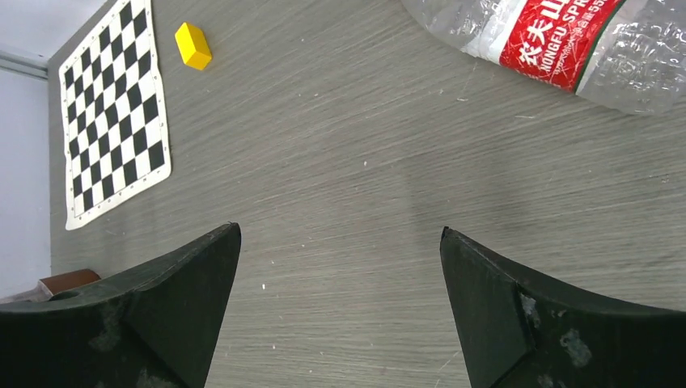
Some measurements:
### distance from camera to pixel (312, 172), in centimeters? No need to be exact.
34 cm

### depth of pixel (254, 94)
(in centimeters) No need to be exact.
39 cm

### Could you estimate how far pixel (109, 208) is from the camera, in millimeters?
563 mm

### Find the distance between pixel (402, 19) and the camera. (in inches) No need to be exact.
12 in

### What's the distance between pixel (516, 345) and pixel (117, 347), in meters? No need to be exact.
0.09 m

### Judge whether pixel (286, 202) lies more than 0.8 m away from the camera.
No

